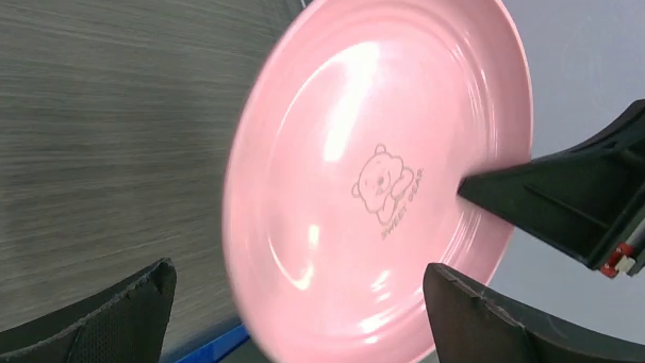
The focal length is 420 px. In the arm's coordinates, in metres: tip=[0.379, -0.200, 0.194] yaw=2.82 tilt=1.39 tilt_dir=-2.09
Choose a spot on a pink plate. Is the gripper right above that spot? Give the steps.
Pink plate: at (392, 93)
Where the gripper would land: (256, 281)
Error right in the image ≈ 0.038 m
Error up in the image ≈ 0.091 m
Image right, in the arm's axes = (cos(yaw), sin(yaw)) = (cos(2.82), sin(2.82)) = (-0.949, 0.316)
Image up, in the arm's axes = (-sin(yaw), cos(yaw)) = (-0.316, -0.949)
Move = error right * image right + error up * image up = 0.038 * (-0.949, 0.316) + 0.091 * (-0.316, -0.949) = (-0.065, -0.074) m
New position = tip + move = (0.379, -0.200) + (-0.065, -0.074) = (0.314, -0.274) m
Distance to move = sqrt((-0.065)^2 + (-0.074)^2) = 0.098 m
Lined up (within 0.02 m)? 0.098 >= 0.02, so no
